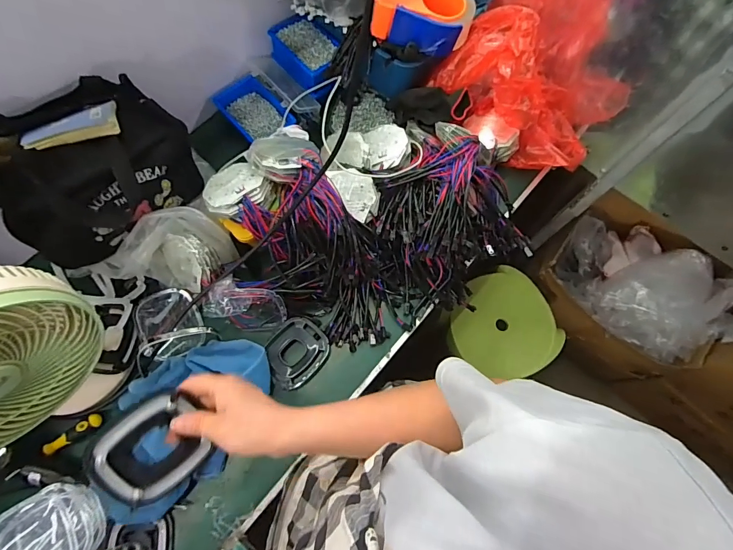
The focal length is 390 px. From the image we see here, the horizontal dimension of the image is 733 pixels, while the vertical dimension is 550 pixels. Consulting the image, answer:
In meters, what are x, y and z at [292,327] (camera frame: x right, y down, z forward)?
(-0.126, 0.091, 0.663)

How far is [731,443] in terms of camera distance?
110.6 cm

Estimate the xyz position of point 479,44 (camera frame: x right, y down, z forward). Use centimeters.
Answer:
(19.7, -40.2, 67.5)

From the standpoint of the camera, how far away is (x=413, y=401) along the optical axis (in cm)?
38.3

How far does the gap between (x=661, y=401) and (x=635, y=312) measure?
1.198 feet

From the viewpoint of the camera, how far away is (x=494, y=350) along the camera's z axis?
39.01 inches

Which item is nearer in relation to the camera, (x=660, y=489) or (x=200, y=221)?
(x=660, y=489)

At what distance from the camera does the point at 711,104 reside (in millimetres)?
611

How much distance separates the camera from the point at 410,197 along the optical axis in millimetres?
637

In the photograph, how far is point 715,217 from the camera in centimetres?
81.1

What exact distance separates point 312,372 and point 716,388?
1122 mm

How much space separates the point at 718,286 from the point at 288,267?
1.183 meters

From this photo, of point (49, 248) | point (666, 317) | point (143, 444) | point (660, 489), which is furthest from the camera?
point (666, 317)

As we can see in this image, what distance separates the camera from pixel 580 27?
722 millimetres

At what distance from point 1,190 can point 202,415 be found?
437 mm

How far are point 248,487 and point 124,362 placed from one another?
28.3cm

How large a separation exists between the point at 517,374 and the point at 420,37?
783 mm

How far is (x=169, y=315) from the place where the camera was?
2.181ft

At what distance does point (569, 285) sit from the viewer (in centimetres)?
122.4

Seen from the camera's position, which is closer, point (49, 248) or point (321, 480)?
point (321, 480)

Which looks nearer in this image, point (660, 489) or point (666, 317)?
point (660, 489)

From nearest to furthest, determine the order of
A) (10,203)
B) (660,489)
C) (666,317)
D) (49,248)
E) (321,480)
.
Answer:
(660,489) < (321,480) < (10,203) < (49,248) < (666,317)

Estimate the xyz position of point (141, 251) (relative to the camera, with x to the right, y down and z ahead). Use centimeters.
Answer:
(-32.2, -3.4, 55.6)
